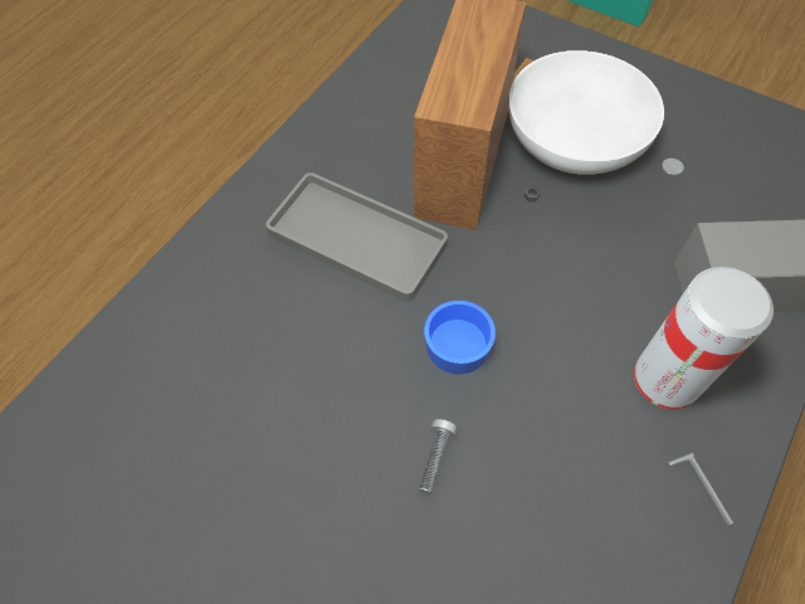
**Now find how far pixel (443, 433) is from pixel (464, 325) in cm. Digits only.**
10

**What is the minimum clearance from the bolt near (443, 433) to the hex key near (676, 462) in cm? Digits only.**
16

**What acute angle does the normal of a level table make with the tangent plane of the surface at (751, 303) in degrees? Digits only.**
90

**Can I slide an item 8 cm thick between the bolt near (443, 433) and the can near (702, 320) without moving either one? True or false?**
true

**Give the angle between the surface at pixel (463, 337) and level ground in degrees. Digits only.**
0

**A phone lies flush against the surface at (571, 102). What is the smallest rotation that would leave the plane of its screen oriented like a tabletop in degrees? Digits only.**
32

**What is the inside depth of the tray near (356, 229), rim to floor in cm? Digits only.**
1

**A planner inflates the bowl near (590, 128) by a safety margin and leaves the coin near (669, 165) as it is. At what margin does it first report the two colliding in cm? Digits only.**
3

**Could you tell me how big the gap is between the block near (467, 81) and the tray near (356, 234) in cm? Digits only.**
1

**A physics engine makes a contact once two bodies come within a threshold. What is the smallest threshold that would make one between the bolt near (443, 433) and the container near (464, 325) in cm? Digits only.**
5

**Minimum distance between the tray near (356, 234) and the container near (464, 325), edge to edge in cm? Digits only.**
3

